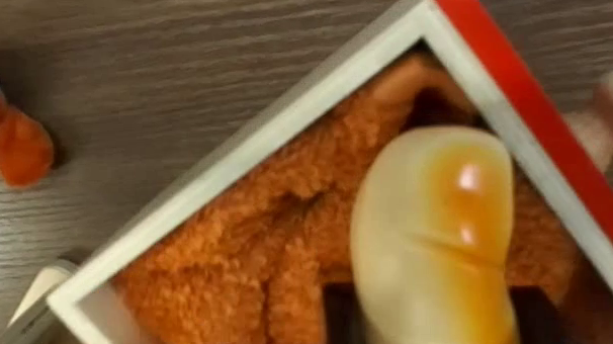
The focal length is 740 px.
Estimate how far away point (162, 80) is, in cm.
24.8
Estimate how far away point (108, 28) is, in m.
0.244
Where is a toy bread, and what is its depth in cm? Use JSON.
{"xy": [434, 223], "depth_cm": 14.2}
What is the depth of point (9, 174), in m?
0.252
